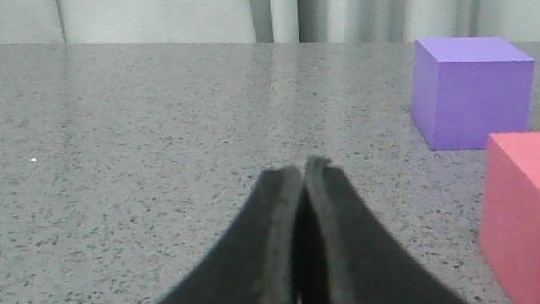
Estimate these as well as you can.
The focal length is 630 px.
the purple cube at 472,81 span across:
8 centimeters
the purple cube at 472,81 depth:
39 centimeters
